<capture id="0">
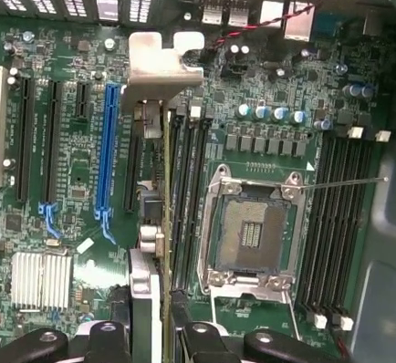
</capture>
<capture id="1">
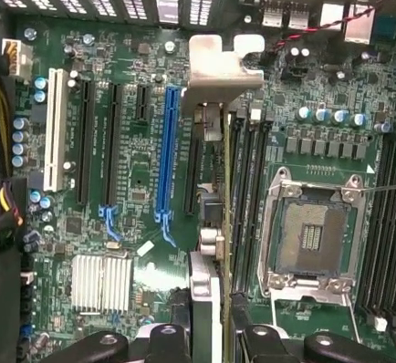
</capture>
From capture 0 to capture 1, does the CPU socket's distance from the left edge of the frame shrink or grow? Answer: Grow
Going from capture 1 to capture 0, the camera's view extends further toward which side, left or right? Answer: Right
